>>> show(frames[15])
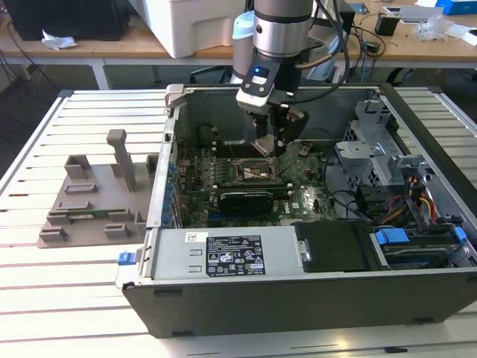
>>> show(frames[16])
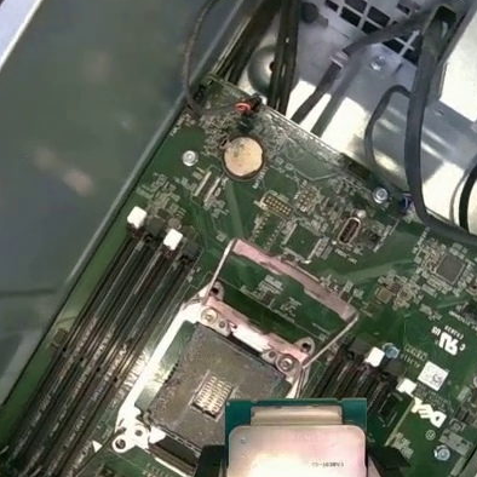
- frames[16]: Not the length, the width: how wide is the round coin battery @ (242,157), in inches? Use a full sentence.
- To grasp the round coin battery @ (242,157), the gripper must open about 0.8 in.
